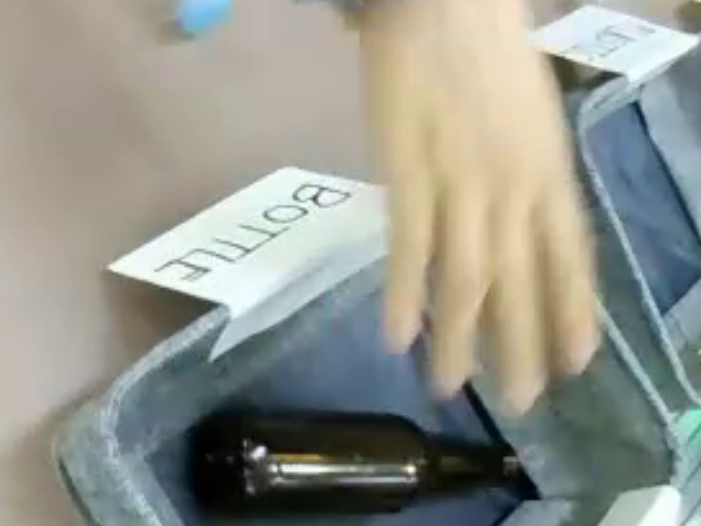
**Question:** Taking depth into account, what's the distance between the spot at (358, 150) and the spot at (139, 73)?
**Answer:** Around 150 millimeters

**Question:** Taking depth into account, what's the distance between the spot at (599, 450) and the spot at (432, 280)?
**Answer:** Around 235 millimeters

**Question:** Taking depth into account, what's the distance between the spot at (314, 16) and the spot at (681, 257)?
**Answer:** Around 387 millimeters

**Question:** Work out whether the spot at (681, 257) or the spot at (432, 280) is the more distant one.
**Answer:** The spot at (681, 257)

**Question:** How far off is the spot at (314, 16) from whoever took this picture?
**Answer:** Around 597 millimeters

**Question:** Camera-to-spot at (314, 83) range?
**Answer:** Around 580 millimeters

